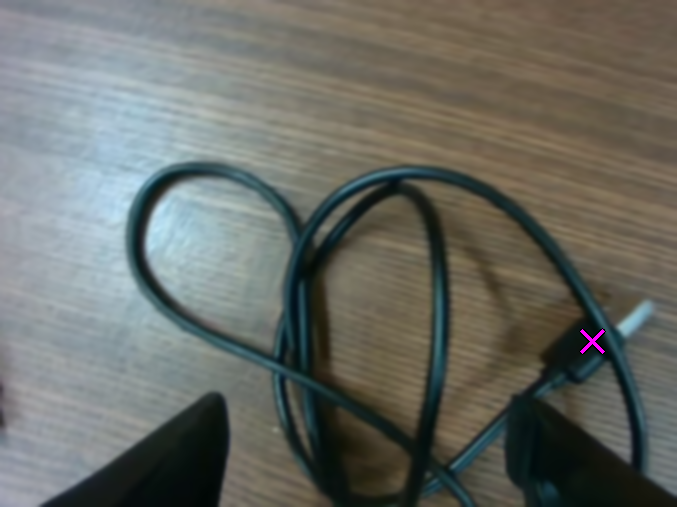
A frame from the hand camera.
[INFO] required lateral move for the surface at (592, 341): right
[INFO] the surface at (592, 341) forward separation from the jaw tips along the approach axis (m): 0.03
